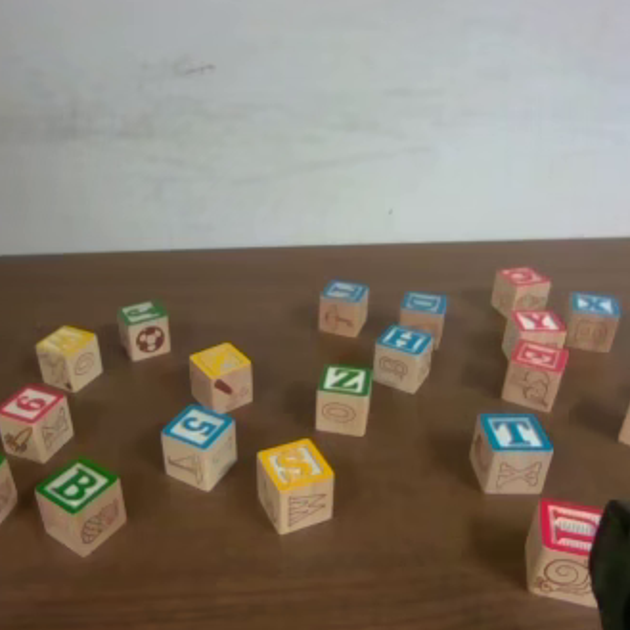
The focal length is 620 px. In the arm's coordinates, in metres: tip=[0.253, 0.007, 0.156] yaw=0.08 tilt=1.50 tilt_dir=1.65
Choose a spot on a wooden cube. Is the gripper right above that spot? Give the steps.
Wooden cube: pixel (79, 495)
Where the gripper would land: below the image
Gap right in the image ~ -0.082 m
Gap up in the image ~ 0.151 m
Image right, in the arm's axes = (cos(yaw), sin(yaw)) = (cos(0.08), sin(0.08)) = (0.997, 0.080)
Image up, in the arm's axes = (-sin(yaw), cos(yaw)) = (-0.080, 0.997)
Move = gap right * image right + gap up * image up = -0.082 * (0.997, 0.080) + 0.151 * (-0.080, 0.997) = (-0.094, 0.144) m
Target = tip + move = (0.253, 0.007) + (-0.094, 0.144) = (0.159, 0.151) m
Length of the move = sqrt((-0.094)**2 + 0.144**2) = 0.172 m
Lined up (within 0.02 m)? 0.172 >= 0.02, so no
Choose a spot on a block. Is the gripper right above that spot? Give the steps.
Block: pixel (295, 479)
Where the gripper would land: below the image
Gap right in the image ~ 0.021 m
Gap up in the image ~ 0.159 m
Image right, in the arm's axes = (cos(yaw), sin(yaw)) = (cos(0.08), sin(0.08)) = (0.997, 0.080)
Image up, in the arm's axes = (-sin(yaw), cos(yaw)) = (-0.080, 0.997)
Move = gap right * image right + gap up * image up = 0.021 * (0.997, 0.080) + 0.159 * (-0.080, 0.997) = (0.008, 0.160) m
Target = tip + move = (0.253, 0.007) + (0.008, 0.160) = (0.261, 0.167) m
Length of the move = sqrt(0.008**2 + 0.160**2) = 0.160 m
Lined up (within 0.02 m)? 0.160 >= 0.02, so no
